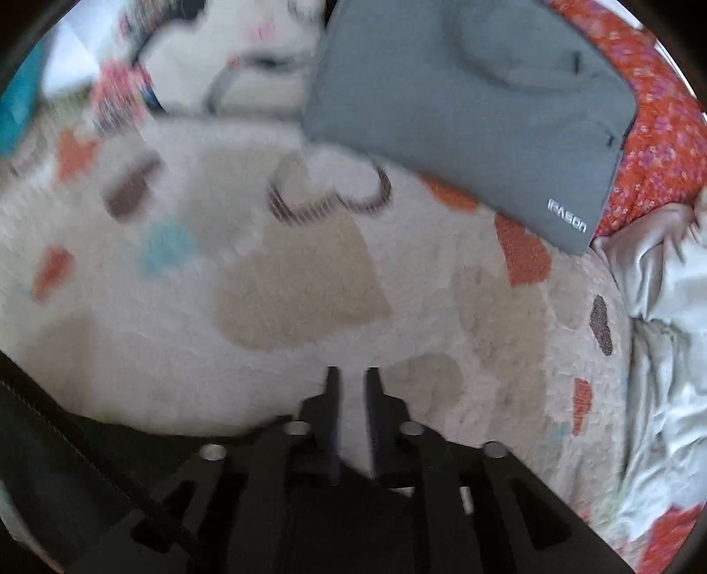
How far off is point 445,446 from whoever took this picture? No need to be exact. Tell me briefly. The z-distance from the camera to point 445,446 is 7 cm.
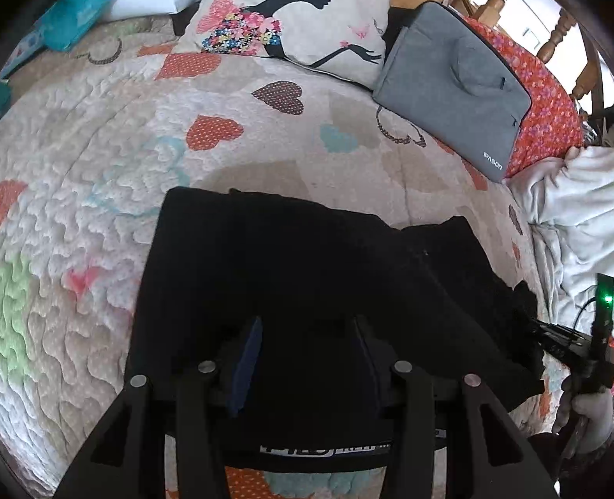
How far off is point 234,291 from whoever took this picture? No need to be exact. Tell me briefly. The z-distance from the camera to point 234,291 is 12 cm.
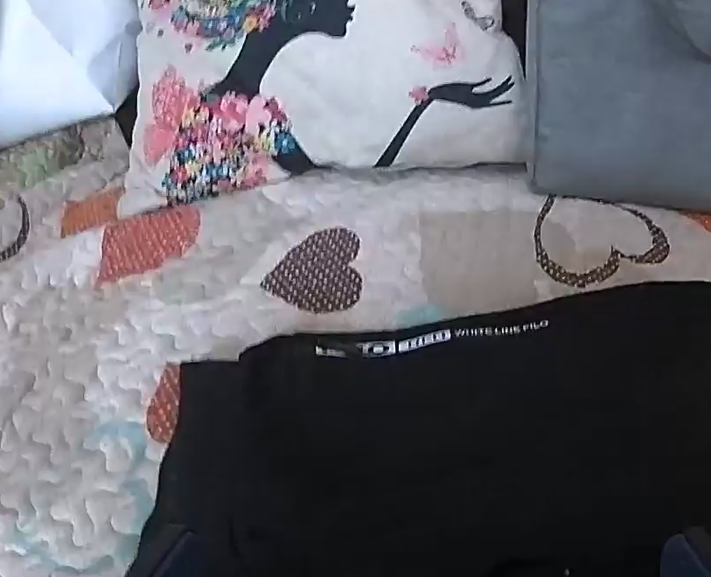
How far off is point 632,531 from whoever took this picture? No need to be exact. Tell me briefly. The z-distance from the camera to point 632,531 is 17 cm.
